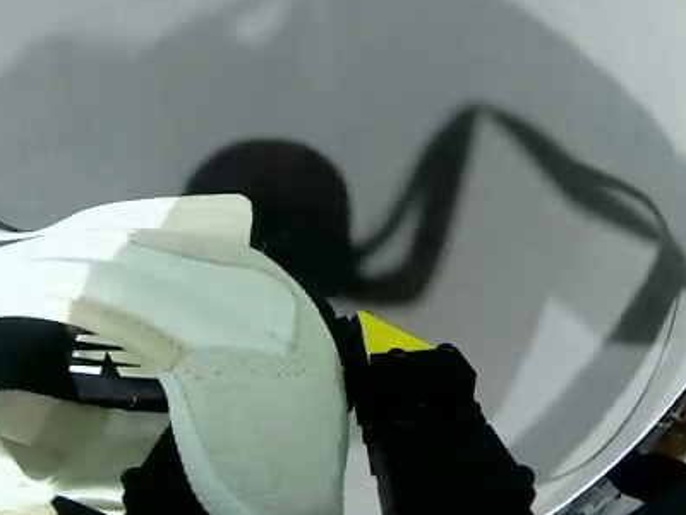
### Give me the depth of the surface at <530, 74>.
166 mm

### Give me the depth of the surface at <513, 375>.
202 mm

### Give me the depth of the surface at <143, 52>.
118 mm

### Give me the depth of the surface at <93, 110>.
118 mm

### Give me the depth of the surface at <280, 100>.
138 mm

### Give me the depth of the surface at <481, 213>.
172 mm

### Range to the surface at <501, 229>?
177 mm

